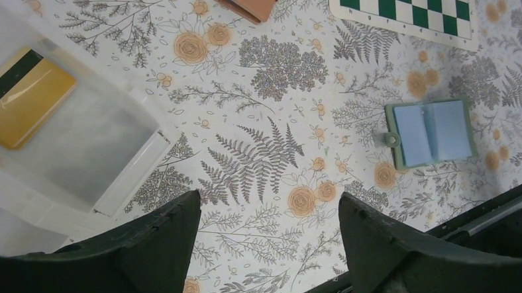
### The gripper needs to line up with the white divided bin at (66, 181); what side-to-side move does that take?
Left by 20.1 cm

### If the gripper moves 20 cm in the direction it points, is it still short of the white divided bin at (66, 181), or not? Answer yes or no.
No

